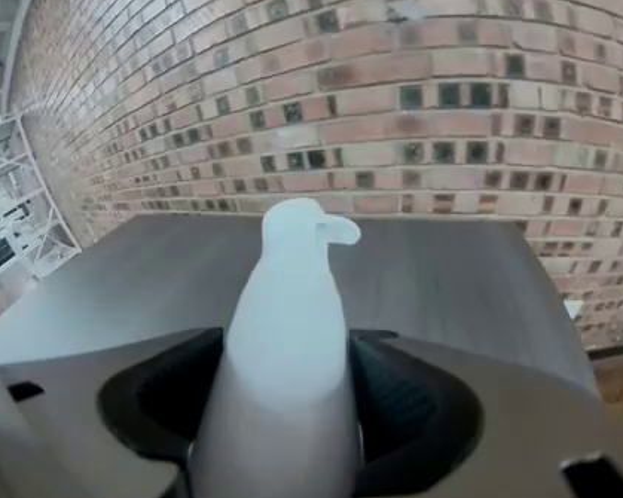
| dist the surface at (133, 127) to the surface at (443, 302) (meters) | 1.061 |
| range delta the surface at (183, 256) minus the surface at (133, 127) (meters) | -0.148 |
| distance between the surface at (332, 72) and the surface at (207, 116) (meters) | 0.371 |
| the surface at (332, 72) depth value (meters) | 0.387 |
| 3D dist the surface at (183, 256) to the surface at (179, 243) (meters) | 0.077 |
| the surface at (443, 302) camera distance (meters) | 0.292 |
